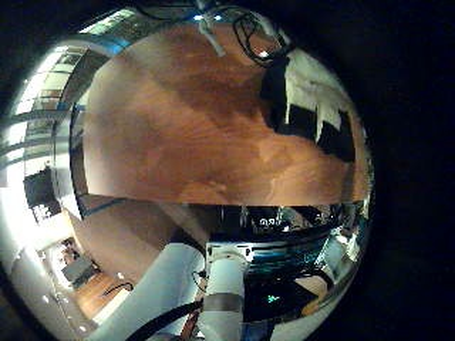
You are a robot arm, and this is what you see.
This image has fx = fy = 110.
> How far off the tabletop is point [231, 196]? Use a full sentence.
Measured up from the tabletop, point [231, 196] is at 0.0 cm.
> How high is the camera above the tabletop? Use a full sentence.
The camera is 19.0 cm above the tabletop.
